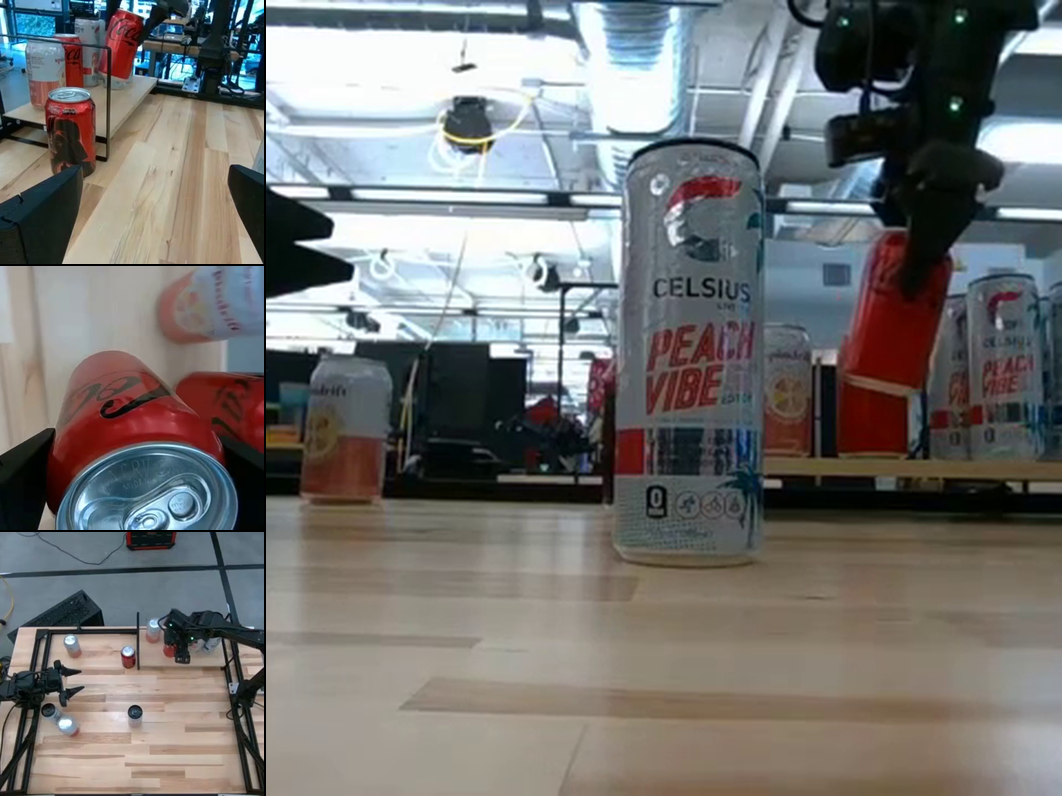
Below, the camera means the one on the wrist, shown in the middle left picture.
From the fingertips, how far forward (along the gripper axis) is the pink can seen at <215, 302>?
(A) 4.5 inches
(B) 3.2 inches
B

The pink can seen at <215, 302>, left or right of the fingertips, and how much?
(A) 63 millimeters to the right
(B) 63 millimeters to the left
A

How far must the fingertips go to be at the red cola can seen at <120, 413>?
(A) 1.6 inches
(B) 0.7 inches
A

